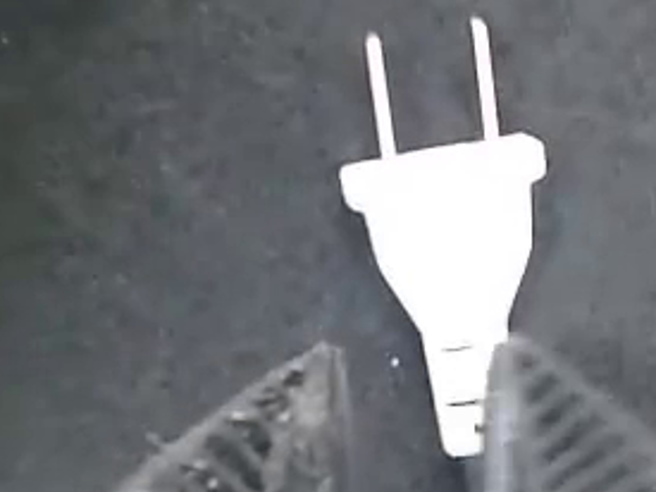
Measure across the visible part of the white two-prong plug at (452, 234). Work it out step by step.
Real size ≈ 2.1 cm
Edges: (364, 218), (531, 250)
Size in the image = √((531 − 364)² + (250 − 218)²) = 170 px
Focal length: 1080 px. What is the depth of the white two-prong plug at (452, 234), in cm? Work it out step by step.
Depth = focal length × real size / size in the image = 1080 × 2.1 / 170 = 13.3 cm
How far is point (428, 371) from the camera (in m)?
0.139
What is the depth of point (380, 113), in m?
0.135
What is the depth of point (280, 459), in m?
0.106
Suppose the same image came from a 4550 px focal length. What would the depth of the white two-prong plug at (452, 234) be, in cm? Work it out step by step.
Depth = focal length × real size / size in the image = 4550 × 2.1 / 170 = 56.2 cm
